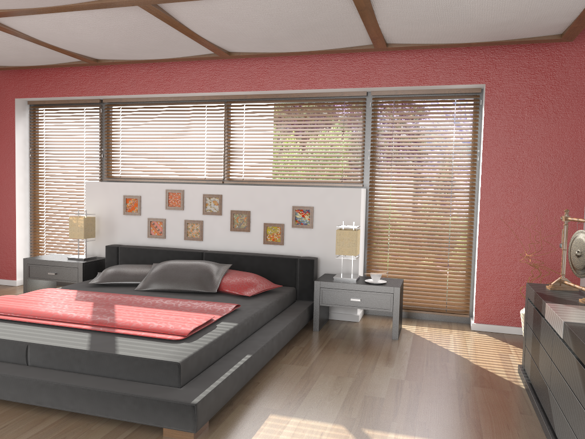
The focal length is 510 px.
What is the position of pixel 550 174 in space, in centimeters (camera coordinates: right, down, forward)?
(212, -37, 416)

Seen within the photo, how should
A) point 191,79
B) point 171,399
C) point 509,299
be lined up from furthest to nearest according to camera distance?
point 191,79 > point 509,299 > point 171,399

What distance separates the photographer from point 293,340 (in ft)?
13.0

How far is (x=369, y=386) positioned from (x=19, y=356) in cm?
200

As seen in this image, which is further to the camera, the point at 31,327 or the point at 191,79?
the point at 191,79

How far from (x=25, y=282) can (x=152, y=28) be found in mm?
2882

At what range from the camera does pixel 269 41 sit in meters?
3.95

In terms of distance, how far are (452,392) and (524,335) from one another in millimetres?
696

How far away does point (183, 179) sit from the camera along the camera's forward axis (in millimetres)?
5326

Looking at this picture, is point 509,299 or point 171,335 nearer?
point 171,335

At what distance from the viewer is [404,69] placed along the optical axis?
4440 mm

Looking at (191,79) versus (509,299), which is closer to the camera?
(509,299)

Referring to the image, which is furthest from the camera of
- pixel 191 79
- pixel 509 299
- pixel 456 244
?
pixel 191 79

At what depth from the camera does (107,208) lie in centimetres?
524

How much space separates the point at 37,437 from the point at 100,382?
35 centimetres

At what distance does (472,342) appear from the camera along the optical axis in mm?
4031

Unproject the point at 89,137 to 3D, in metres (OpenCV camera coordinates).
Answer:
(-2.24, -0.91, 5.60)

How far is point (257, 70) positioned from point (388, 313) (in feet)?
8.59

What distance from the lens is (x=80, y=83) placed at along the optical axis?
5.37 m

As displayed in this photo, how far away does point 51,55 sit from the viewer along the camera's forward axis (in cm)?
470

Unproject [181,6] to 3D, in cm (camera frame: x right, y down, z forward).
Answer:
(-74, -142, 337)

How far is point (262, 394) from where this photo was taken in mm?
2911

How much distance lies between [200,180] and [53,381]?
3.00m
